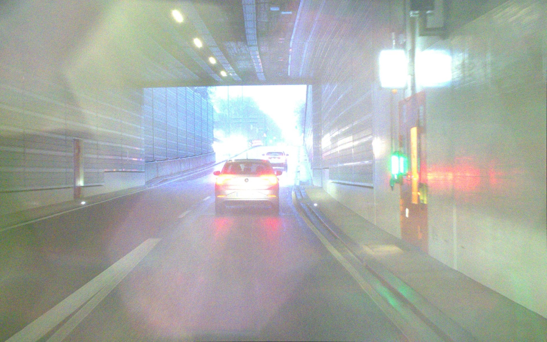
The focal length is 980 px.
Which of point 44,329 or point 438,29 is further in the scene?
point 438,29

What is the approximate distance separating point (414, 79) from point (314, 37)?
1426cm

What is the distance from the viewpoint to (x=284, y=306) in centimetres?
974

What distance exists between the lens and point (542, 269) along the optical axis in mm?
9102

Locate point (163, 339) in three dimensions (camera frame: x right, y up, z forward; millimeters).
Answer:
(-894, -1409, 8032)

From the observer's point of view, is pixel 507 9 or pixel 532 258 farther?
pixel 507 9

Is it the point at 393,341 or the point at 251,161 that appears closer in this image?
the point at 393,341

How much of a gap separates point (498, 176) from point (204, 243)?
6.88 metres

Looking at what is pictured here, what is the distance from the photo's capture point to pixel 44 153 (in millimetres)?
26746

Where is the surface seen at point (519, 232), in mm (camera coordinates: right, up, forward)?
(2490, -654, 9824)

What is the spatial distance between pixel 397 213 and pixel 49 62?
13.2m

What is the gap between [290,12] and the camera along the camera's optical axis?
2352 centimetres

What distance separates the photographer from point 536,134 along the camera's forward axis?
29.9 ft

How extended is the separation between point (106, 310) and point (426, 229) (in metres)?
6.85

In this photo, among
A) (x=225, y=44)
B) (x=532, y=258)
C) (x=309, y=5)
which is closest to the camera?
(x=532, y=258)

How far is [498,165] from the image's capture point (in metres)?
10.6

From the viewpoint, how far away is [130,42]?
30.0 m

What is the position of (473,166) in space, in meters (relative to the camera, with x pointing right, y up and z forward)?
(2.43, 0.01, 11.76)

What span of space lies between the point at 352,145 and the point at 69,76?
903cm

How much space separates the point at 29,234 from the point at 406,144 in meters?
7.05

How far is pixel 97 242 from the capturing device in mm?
16348

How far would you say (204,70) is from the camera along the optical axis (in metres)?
42.1

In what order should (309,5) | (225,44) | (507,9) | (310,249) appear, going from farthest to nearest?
(225,44) > (309,5) > (310,249) > (507,9)
